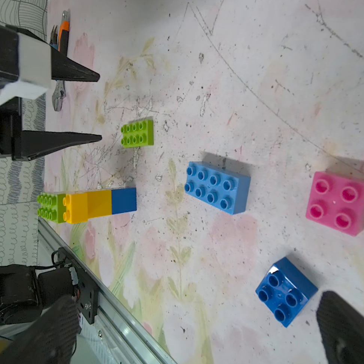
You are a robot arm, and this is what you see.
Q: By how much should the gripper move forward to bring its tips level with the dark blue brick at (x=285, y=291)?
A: 6.7 cm
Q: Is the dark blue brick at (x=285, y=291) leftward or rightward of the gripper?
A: right
